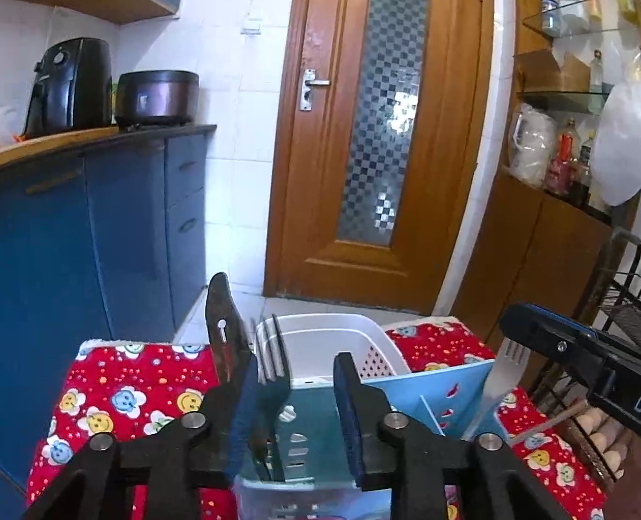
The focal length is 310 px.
pixel [232, 46] observed depth: 40.8 inches
pixel [427, 183] depth value: 50.9 inches
depth order pixel [154, 35] vs pixel [89, 442] - farther: Pixel [154, 35]
pixel [487, 284] camera range: 44.4 inches
pixel [434, 75] range from camera: 43.0 inches
